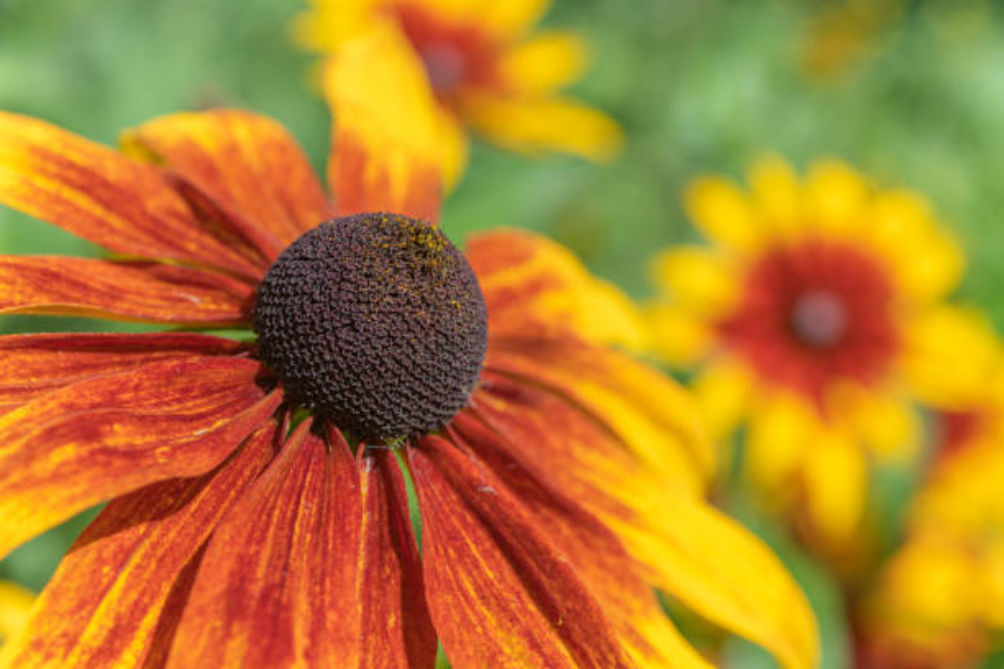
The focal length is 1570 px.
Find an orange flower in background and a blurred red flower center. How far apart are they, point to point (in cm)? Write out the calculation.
Orange flower in background: pixel (817, 332), depth ~ 26.9 cm
Blurred red flower center: pixel (814, 317), depth ~ 27.0 cm
Offset across the image ~ 0.3 cm
Depth offset = 27.0 - 26.9 = 0.1 cm
Total distance = sqrt(offset across the image**2 + depth offset**2) = sqrt(0.3**2 + 0.1**2) = 0.3 cm
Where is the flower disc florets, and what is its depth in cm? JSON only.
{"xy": [374, 325], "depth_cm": 14.1}
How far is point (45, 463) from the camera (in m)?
0.128
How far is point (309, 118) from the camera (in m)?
0.270
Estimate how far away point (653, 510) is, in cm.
15.6
